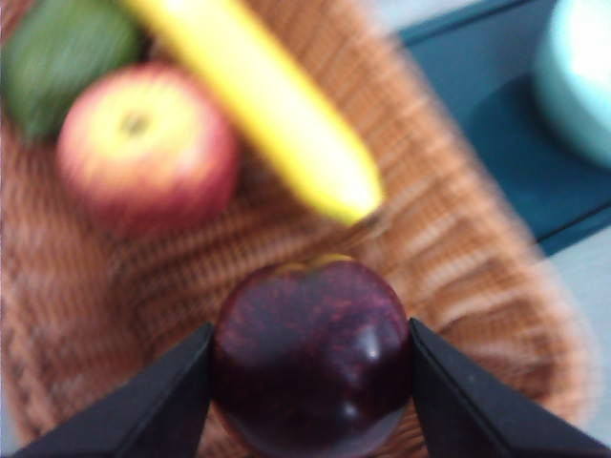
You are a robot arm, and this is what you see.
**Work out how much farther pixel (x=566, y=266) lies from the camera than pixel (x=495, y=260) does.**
approx. 0.07 m

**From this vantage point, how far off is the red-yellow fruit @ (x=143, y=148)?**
approx. 0.16 m

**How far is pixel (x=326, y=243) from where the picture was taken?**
approx. 0.23 m

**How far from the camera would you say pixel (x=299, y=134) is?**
approx. 0.20 m

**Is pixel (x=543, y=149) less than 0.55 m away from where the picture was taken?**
yes

